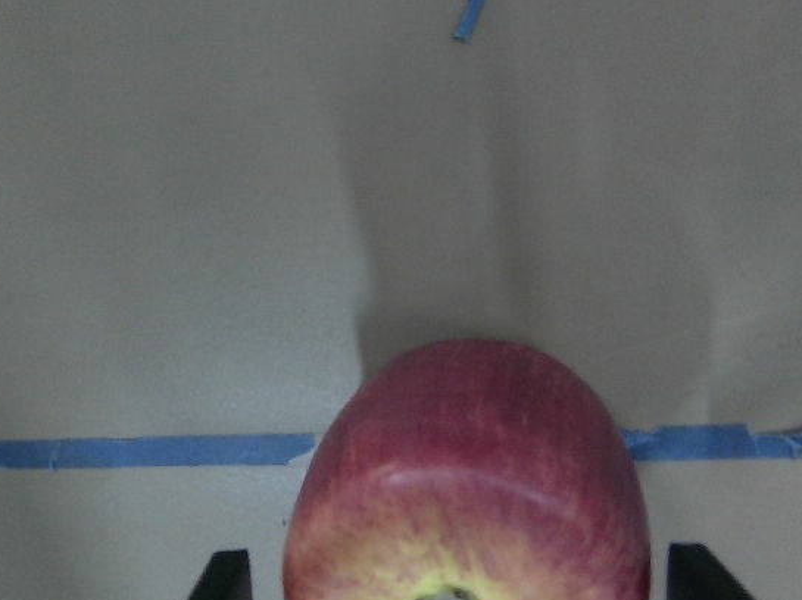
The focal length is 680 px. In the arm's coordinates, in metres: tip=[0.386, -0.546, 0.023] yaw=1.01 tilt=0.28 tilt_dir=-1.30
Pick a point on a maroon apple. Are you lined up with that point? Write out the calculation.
Maroon apple: at (468, 536)
Spot straight below the gripper: (467, 509)
Error right in the image ≈ 0.005 m
Error up in the image ≈ 0.033 m, ignoring height (the point only appears below the landing spot because of the viewpoint)
Image right, in the arm's axes = (cos(yaw), sin(yaw)) = (cos(1.01), sin(1.01)) = (0.532, 0.847)
Image up, in the arm's axes = (-sin(yaw), cos(yaw)) = (-0.847, 0.532)
Move = error right × image right + error up × image up = 0.005 × (0.532, 0.847) + 0.033 × (-0.847, 0.532) = (-0.025, 0.022) m
Target = tip + move = (0.386, -0.546) + (-0.025, 0.022) = (0.361, -0.524) m
Distance to move = √((-0.025)² + 0.022²) = 0.033 m
Lined up (within 0.02 m)? 0.033 ≥ 0.02, so no
